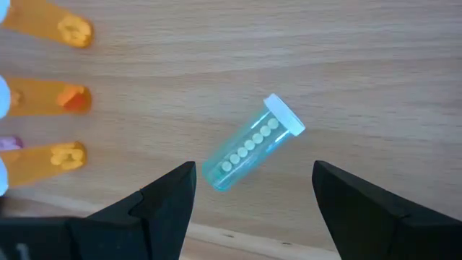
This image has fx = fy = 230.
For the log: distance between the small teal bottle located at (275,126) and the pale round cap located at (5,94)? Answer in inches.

5.8

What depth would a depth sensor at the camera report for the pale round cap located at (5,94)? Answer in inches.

4.8

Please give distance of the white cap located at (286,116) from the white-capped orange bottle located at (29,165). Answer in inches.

6.3

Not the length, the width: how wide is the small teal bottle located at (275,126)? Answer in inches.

1.0

